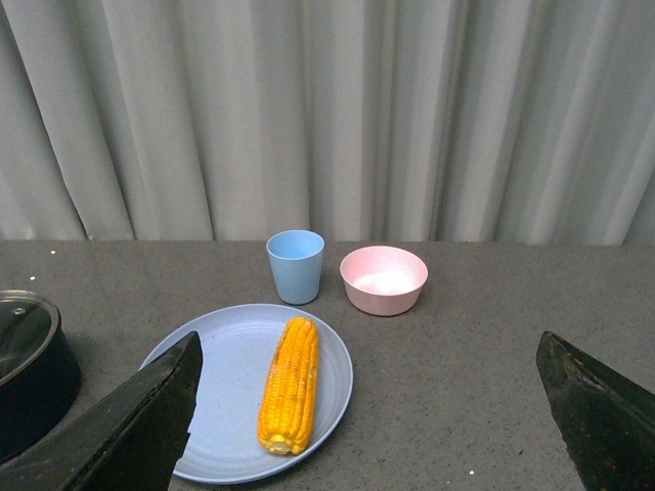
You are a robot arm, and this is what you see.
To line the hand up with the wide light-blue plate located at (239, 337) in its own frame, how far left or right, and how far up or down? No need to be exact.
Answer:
Shift 12 centimeters left and 27 centimeters down.
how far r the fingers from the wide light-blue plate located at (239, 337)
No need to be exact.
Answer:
It measures 42 centimeters.
